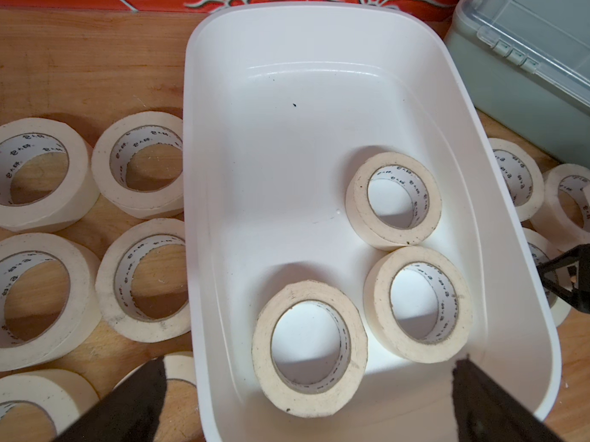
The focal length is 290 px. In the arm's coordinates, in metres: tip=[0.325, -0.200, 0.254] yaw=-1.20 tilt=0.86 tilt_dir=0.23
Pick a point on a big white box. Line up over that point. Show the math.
Big white box: at (290, 109)
Spot straight below the gripper: (271, 346)
Offset right in the picture ≈ 0.017 m
Offset up in the picture ≈ 0.286 m
Picture right, in the arm's axes = (cos(yaw), sin(yaw)) = (cos(-1.20), sin(-1.20)) = (0.362, -0.932)
Picture up, in the arm's axes = (-sin(yaw), cos(yaw)) = (0.932, 0.362)
Move = offset right · picture right + offset up · picture up = 0.017 · (0.362, -0.932) + 0.286 · (0.932, 0.362) = (0.273, 0.088) m
New position = tip + move = (0.325, -0.200) + (0.273, 0.088) = (0.598, -0.112) m
Length of the move = √(0.273² + 0.088²) = 0.287 m
Lined up before moving (within 0.02 m)? 0.287 ≥ 0.02, so no
